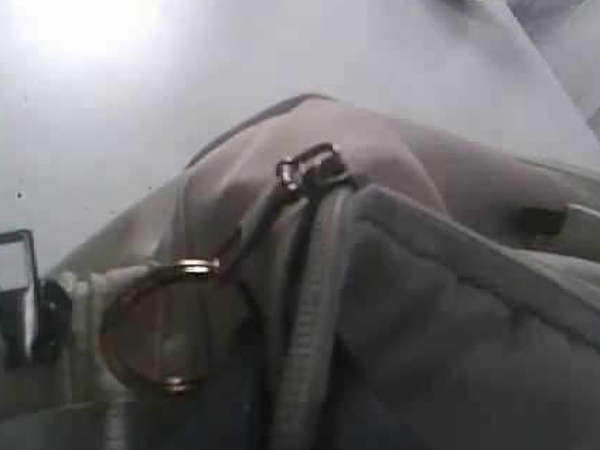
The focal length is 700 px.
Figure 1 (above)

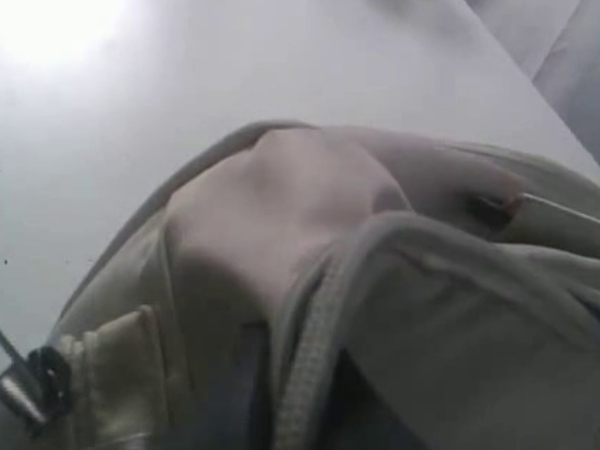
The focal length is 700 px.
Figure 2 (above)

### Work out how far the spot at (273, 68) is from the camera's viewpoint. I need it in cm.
72.2 cm

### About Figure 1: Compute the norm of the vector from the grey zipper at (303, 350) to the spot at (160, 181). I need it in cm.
33.0 cm

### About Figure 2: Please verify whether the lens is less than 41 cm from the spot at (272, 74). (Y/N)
N

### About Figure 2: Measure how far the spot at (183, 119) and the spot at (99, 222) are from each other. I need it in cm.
16.0 cm

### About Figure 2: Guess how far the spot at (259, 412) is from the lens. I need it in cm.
9.0 cm

